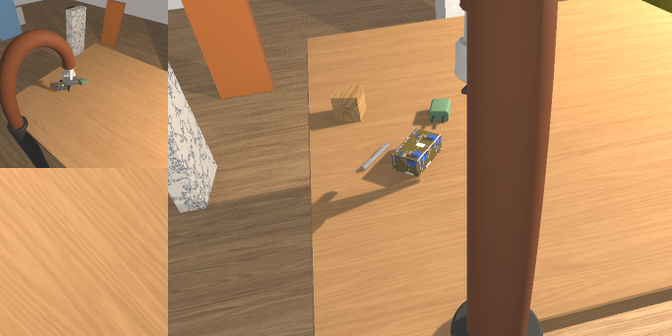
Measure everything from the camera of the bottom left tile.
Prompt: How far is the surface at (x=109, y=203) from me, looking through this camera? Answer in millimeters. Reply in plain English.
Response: The surface at (x=109, y=203) has a depth from the camera of 193 mm.

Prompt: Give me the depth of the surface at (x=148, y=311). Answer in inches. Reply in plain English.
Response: The surface at (x=148, y=311) lies at roughly 7.9 in from the camera.

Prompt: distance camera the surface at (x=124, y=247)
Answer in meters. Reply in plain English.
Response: From where the picture was taken, the surface at (x=124, y=247) is about 0.196 m away.

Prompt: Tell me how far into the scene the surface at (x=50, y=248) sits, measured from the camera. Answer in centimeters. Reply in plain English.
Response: Looking through the camera, the surface at (x=50, y=248) is about 19.2 cm away.

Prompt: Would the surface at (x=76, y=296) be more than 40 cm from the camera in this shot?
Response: No.

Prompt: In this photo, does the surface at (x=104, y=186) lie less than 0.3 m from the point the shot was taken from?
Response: Yes.

